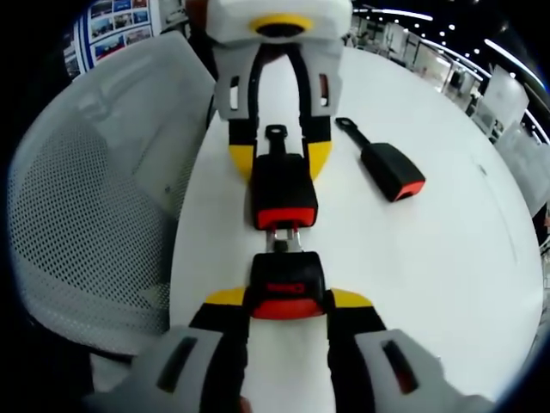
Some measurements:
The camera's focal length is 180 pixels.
measured depth of the point at (326, 232) (inches): 5.9
farthest of the point at (162, 98) and the point at (308, 135): point at (162, 98)
more distant: the point at (188, 91) or the point at (351, 301): point at (188, 91)
Distance (the point at (326, 232), the point at (293, 127)) (inches): 6.1
depth separation the point at (380, 320) to the point at (293, 127) (inches): 6.6
real distance the point at (380, 320) to the point at (162, 98) (inches): 12.5
